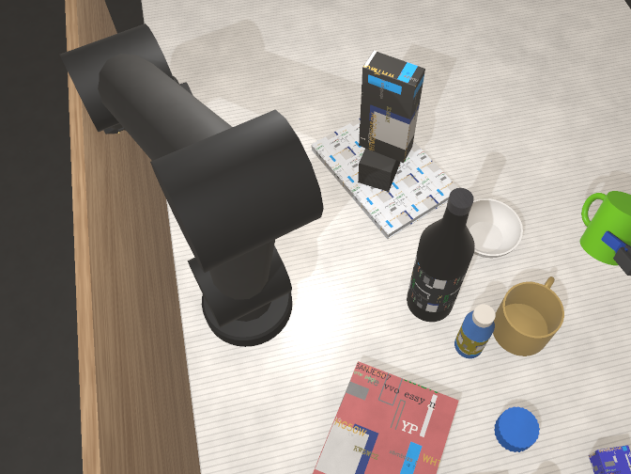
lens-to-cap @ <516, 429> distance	887 millimeters
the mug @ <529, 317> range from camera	998 millimeters
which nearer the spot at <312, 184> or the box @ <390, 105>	the spot at <312, 184>
